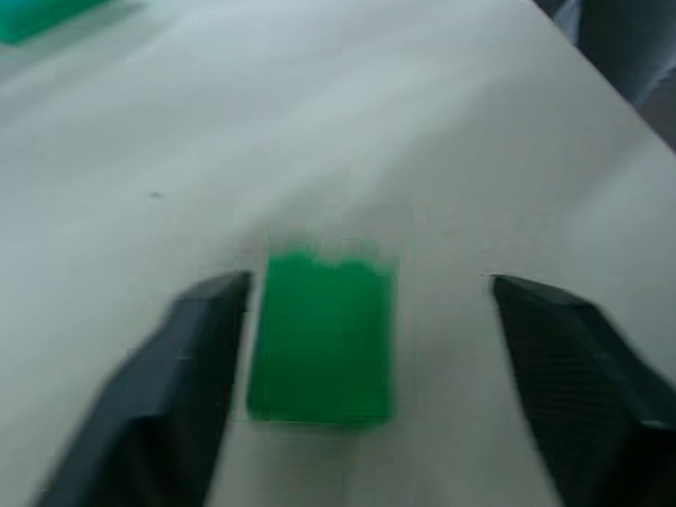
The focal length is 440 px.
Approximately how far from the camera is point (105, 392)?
0.207 feet

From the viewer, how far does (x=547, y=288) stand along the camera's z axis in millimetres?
91

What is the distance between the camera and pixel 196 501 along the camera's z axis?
70 mm

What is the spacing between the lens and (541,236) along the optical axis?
0.171 metres

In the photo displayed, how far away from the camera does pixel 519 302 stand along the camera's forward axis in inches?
3.53

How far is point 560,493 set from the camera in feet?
0.245

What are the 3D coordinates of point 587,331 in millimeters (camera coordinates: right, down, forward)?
(41, 13, 71)

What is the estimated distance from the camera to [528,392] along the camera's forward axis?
8.6 centimetres

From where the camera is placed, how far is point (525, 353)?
0.287 feet

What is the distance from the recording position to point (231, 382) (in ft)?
0.270
